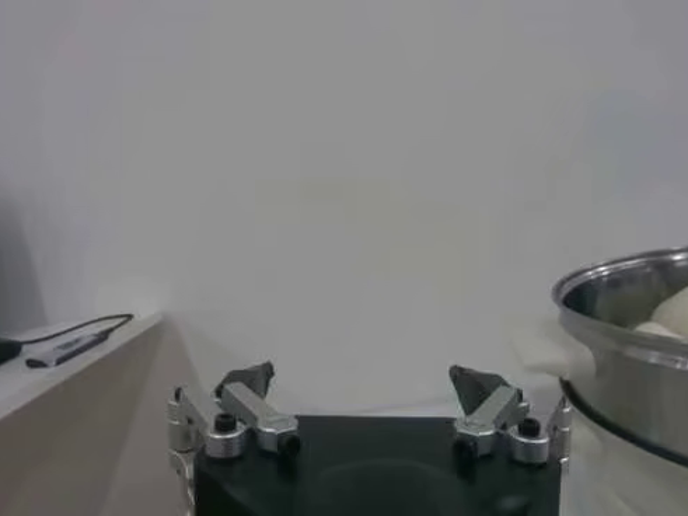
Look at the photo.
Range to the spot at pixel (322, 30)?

637 millimeters

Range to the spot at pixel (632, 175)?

617 millimeters

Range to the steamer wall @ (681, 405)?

252 millimeters

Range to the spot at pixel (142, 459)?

765 millimeters

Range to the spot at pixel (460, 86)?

627 millimeters

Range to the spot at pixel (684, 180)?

610 millimeters

